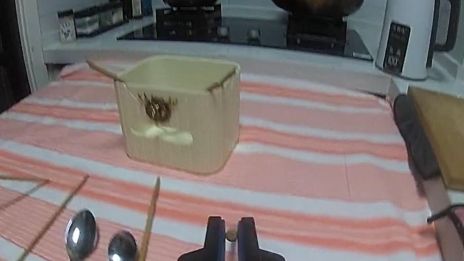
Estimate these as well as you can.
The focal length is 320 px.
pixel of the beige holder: (183, 115)
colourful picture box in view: False
